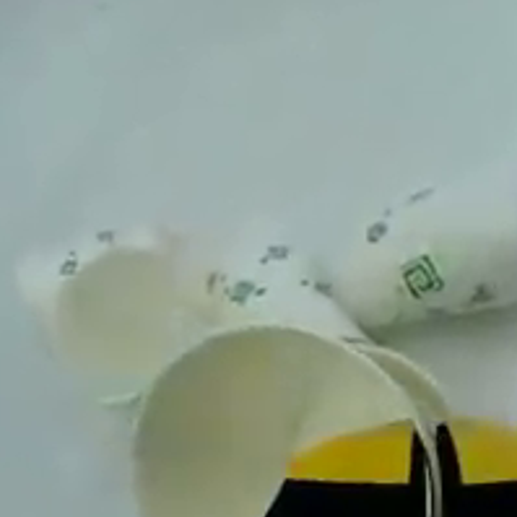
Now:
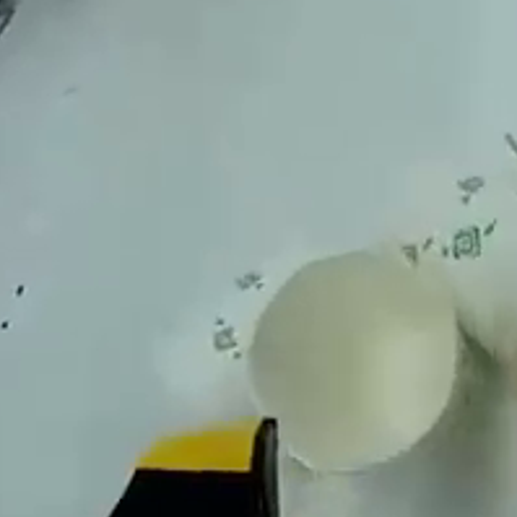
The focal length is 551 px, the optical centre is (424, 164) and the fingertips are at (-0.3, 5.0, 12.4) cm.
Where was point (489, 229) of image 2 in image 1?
[260, 292]
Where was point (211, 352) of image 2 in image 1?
[55, 272]
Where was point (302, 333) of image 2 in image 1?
[105, 291]
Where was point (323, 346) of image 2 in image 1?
[109, 309]
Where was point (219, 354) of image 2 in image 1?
[59, 276]
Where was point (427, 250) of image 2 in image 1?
[219, 283]
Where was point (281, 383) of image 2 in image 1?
[78, 317]
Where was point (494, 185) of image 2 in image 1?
[292, 262]
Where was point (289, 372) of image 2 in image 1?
[87, 313]
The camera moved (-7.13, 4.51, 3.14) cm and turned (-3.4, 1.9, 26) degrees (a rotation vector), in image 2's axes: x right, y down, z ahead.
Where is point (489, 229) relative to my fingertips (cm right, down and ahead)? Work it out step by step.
In image 1: (260, 292)
Lens distortion: large, but it mostly cancels out here
Without the rotation = (260, 292) rotated by (3.4, -1.9, -26) degrees = (309, 322)
Shift in x = 309 - 489 = -180 px
Pixels from centre = 309 - 424 = -115 px
Depth = (focal length * move right - pixels from centre * move ahead) / shift = (551 * (-7.13) - (-115) * 3.14) / (-180) = (-3928.63 - (-361.1)) / (-180) = -3567.53 / (-180) = 19.8 cm
Right of the camera = (x - centre x) * depth / focal length = (489 - 424) * 19.8 / 551 = 2.3 cm
Down from the camera = (y - centre y) * depth / focal length = (229 - 164) * 19.8 / 551 = 2.3 cm
From the fingertips = (right, down, depth) - fingertips = (2.3, 2.3, 19.8) - (-0.3, 5.0, 12.4) = (2.6, -2.7, 7.4) cm
Would the fingertips close on that exact spot? no
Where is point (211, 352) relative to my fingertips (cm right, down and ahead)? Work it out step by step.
In image 1: (55, 272)
Lens distortion: too large to triangulate
Depth by eye ~ 20.0 cm
Right of the camera ~ -8.5 cm
Down from the camera ~ 7.5 cm
From the fingertips = (right, down, depth) - fingertips = (-8.5, 7.5, 20.0) - (-0.3, 5.0, 12.4) = (-8.2, 2.5, 7.6) cm
Would the fingertips close on that exact spot? no
